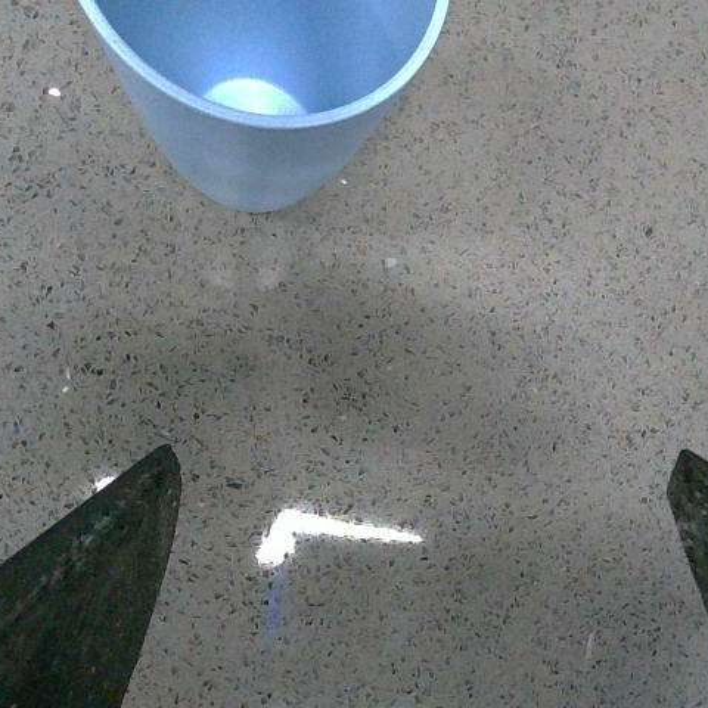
What lateral offset do the fingertips have to make up to be aligned with the blue cup?
=> Just about 5.1 centimetres to the left.
Along the approach axis, how far is the blue cup ahead of the jaws?
=> Close to 16.0 centimetres.
Where is the blue cup vertically relative to where my hand is pointing, in the wrist camera image?
=> Just 4.4 centimetres up.
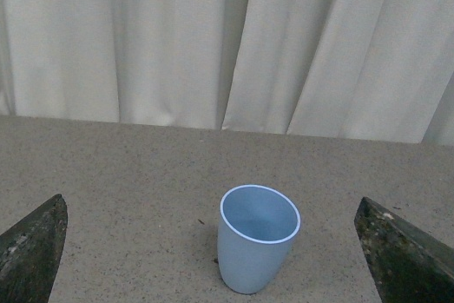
What lateral offset do the fingertips have to make up to be aligned with the blue cup?
=> Just about 8.4 centimetres to the right.
Along the approach axis, how far is the blue cup ahead of the jaws?
=> Close to 22.1 centimetres.
Where is the blue cup vertically relative to where my hand is pointing, in the wrist camera image?
=> Just 20.3 centimetres down.
